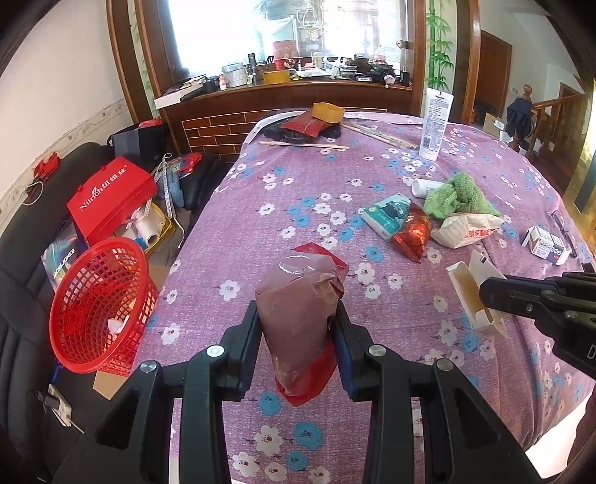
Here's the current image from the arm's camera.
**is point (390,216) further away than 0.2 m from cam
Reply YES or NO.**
YES

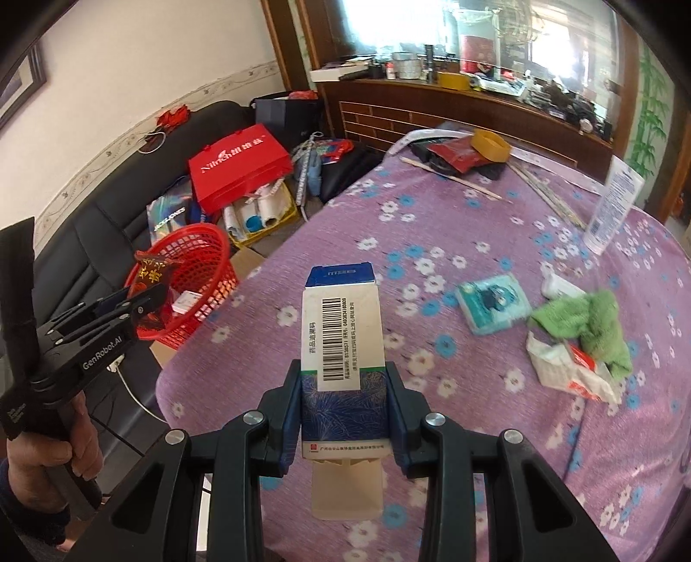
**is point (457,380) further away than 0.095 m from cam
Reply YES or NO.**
YES

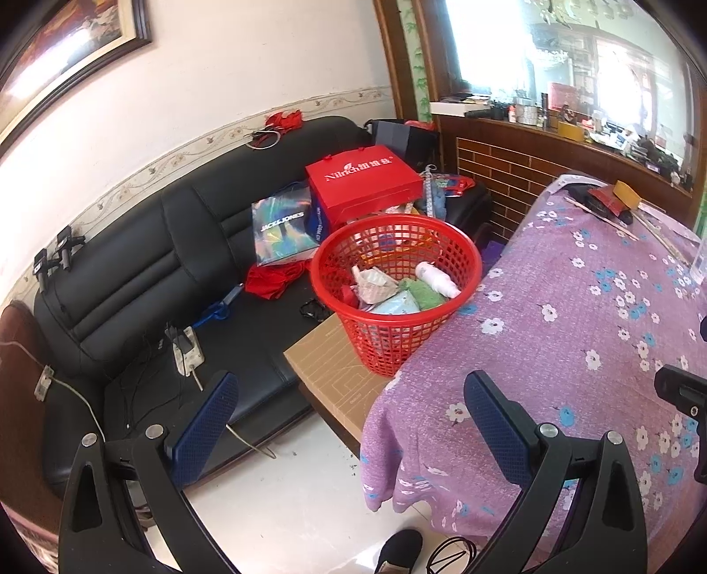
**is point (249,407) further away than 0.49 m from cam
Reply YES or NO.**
YES

